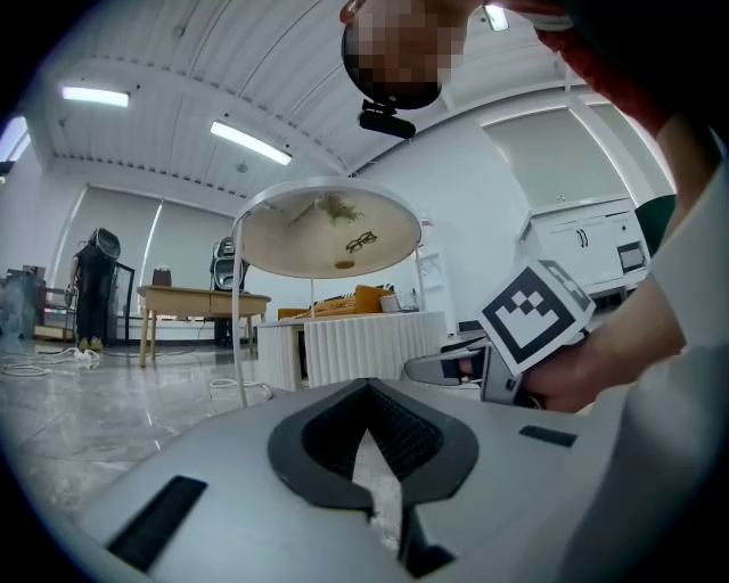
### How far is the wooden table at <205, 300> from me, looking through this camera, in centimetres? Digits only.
85

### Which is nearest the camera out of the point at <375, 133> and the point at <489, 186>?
point at <489, 186>

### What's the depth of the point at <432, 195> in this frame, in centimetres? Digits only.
188

